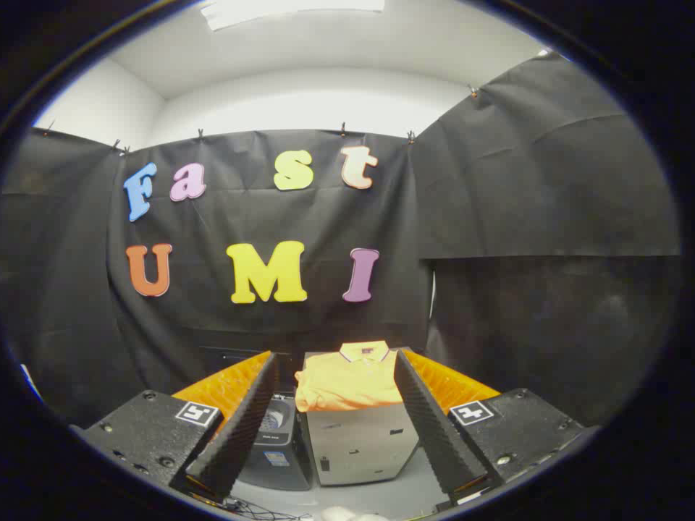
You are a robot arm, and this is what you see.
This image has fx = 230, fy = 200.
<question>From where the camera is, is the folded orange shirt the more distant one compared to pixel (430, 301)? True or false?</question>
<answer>False</answer>
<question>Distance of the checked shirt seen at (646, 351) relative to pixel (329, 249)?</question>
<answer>Not in this picture</answer>
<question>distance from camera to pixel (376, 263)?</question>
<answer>About 1119 mm</answer>
